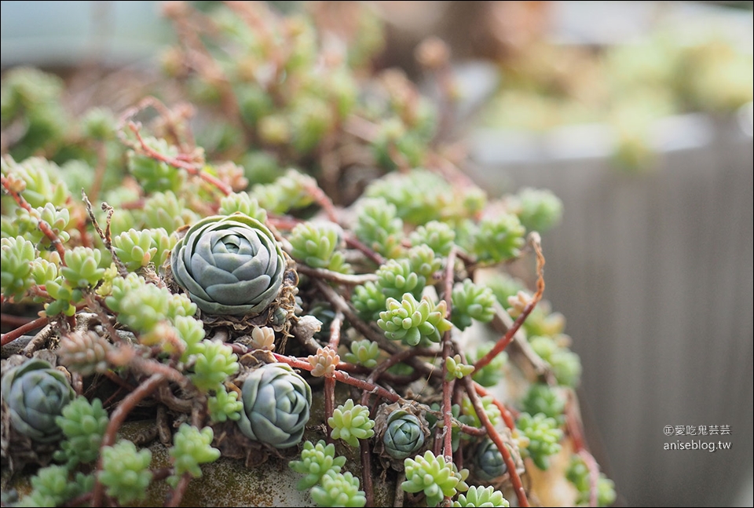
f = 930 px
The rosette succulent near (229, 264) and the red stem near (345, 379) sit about 4.1 cm from each other.
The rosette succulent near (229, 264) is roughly 2.7 cm across.
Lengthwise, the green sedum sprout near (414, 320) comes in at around 1.9 cm.
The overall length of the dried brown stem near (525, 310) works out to 4.1 cm.
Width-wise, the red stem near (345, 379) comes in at 0.2 cm.
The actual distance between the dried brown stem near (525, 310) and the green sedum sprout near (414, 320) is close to 4.1 cm.
